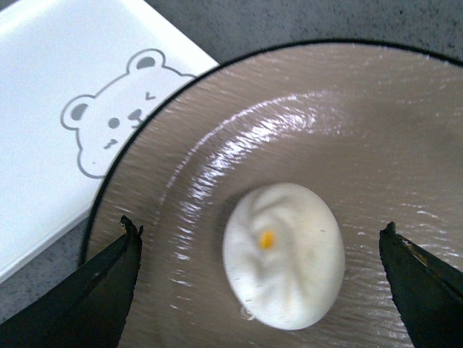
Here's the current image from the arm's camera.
The off-center distance of the plate at column 356, row 122 from the gripper centerline is 0.059 m to the right.
Along where the gripper points, the separation between its tips and the plate at column 356, row 122 is 0.072 m.
The gripper's vertical error to the plate at column 356, row 122, expressed in its own frame, is 0.018 m up.
